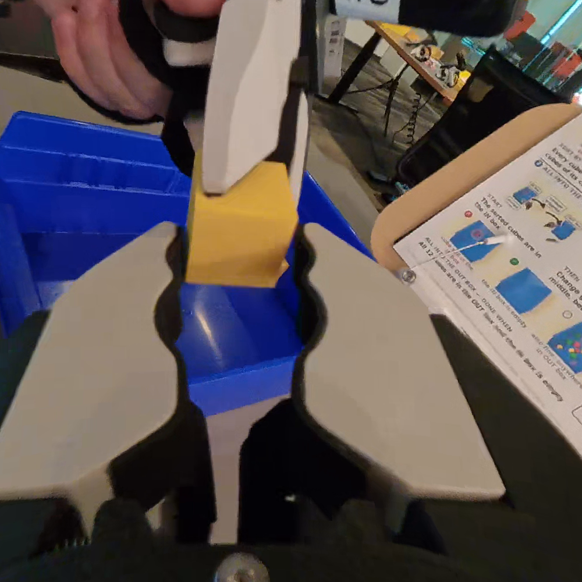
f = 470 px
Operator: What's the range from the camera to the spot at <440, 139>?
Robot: 222.1 centimetres
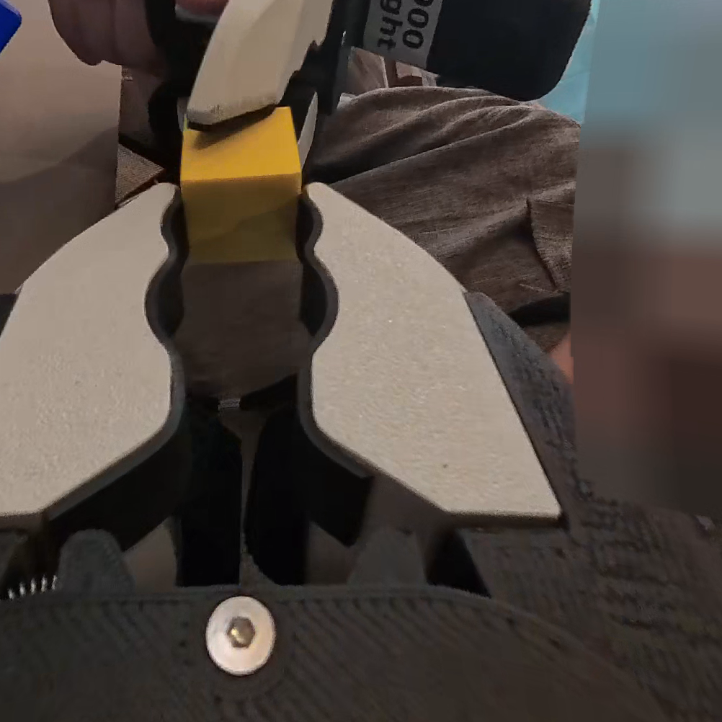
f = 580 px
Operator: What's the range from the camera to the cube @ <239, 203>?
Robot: 11.4 centimetres
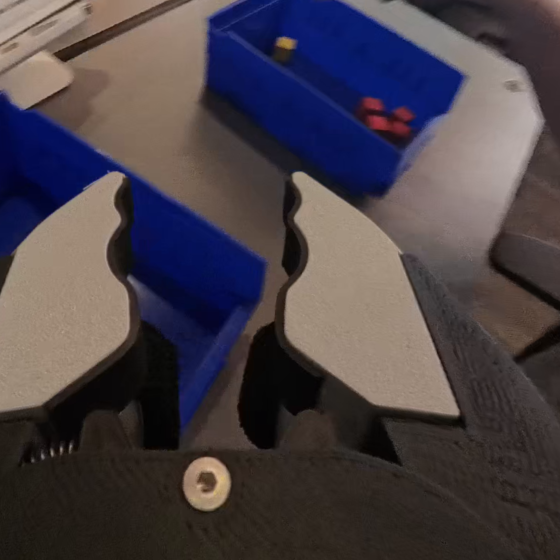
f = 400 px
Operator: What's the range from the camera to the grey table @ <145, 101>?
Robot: 47.4 centimetres
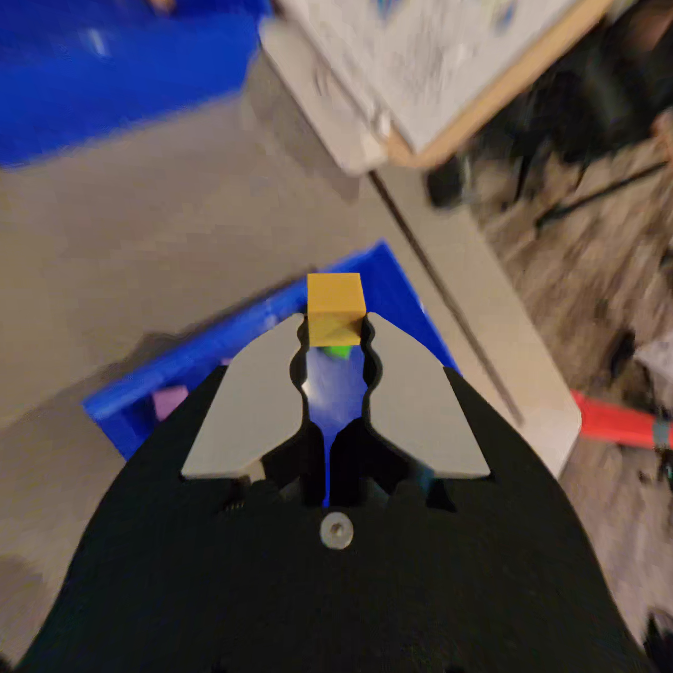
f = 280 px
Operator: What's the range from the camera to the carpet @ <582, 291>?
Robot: 214.2 centimetres
